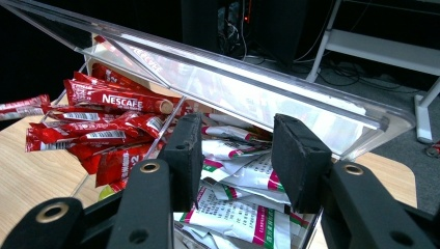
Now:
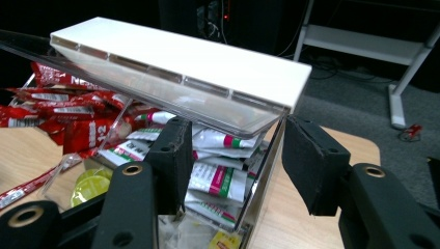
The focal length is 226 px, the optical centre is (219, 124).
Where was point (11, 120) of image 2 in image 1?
[43, 143]
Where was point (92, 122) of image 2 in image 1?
[126, 153]
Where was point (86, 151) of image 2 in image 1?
[118, 183]
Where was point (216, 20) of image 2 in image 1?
[236, 21]
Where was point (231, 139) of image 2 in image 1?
[277, 182]
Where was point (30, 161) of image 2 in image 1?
[53, 165]
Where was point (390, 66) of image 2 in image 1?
[418, 76]
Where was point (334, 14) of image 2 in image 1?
[360, 18]
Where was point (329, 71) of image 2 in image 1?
[350, 77]
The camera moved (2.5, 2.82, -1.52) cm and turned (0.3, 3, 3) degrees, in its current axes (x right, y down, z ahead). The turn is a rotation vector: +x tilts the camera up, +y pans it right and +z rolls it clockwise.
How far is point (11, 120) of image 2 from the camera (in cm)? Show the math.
In image 1: (43, 143)
Lens distortion: small
With the camera's turn undone = (43, 143) rotated by (-0.3, -3, -3) degrees = (24, 155)
Parallax in y = 155 - 120 = 35 px
Pixels from centre = 155 - 124 = 31 px
Depth = (focal length * move down - pixels from centre * move ahead) / parallax = (226 * 2.82 - 31 * (-1.52)) / 35 = (637.32 - (-47.12)) / 35 = 684.44 / 35 = 19.6 cm
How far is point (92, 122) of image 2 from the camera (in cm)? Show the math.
In image 1: (126, 153)
Lens distortion: small
With the camera's turn undone = (126, 153) rotated by (-0.3, -3, -3) degrees = (114, 160)
Parallax in y = 160 - 122 = 38 px
Pixels from centre = 160 - 124 = 36 px
Depth = (focal length * move down - pixels from centre * move ahead) / parallax = (226 * 2.82 - 36 * (-1.52)) / 38 = (637.32 - (-54.72)) / 38 = 692.04 / 38 = 18.2 cm
